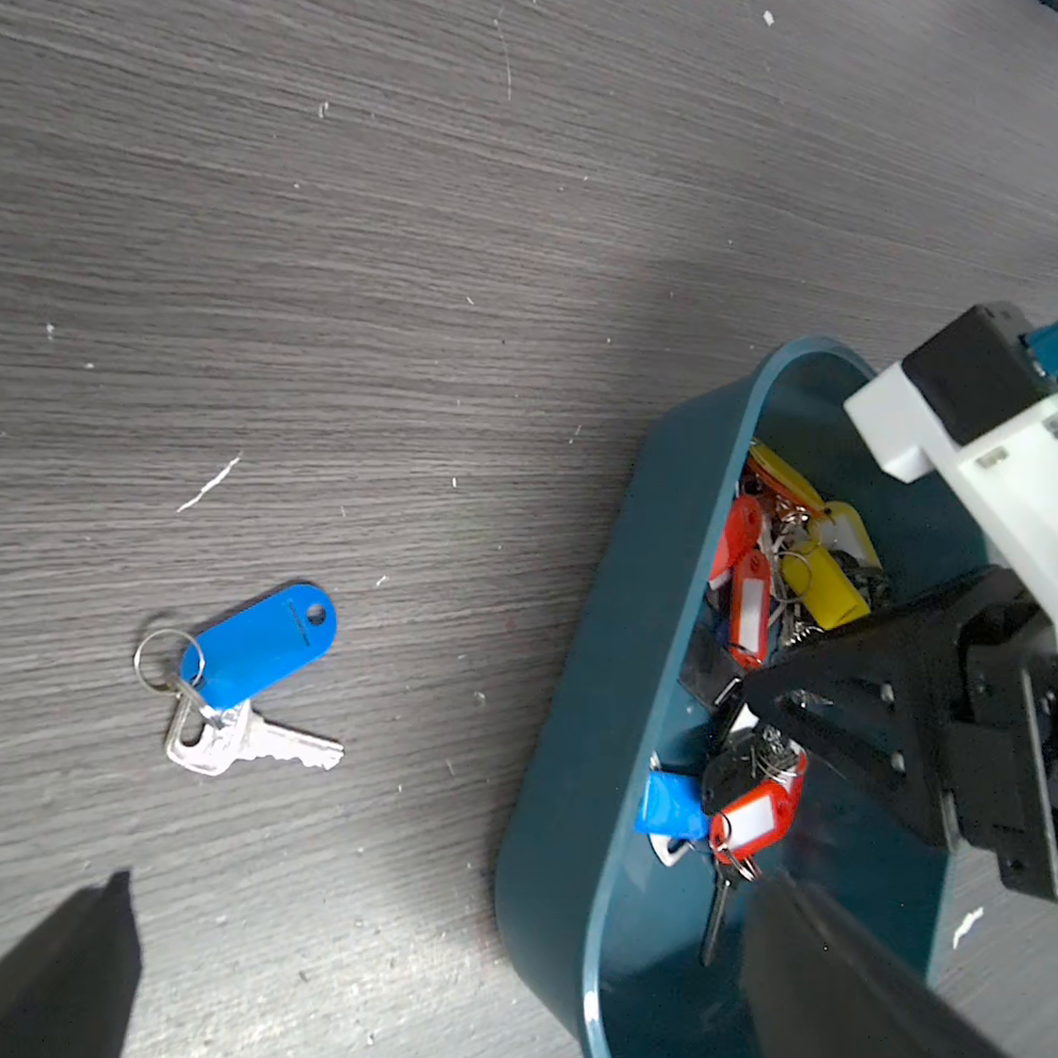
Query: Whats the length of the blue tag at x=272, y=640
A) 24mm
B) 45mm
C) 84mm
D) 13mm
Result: B
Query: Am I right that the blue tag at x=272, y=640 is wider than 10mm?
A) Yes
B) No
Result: A
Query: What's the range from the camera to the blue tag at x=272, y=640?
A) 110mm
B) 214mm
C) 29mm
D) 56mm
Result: B
